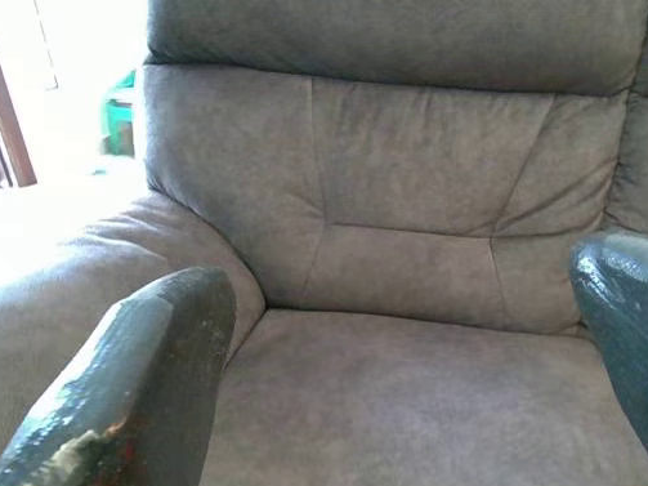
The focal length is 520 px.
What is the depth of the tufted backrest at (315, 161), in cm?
70.8
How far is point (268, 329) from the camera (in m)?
0.686
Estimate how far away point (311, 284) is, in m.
0.710
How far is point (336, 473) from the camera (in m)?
0.461
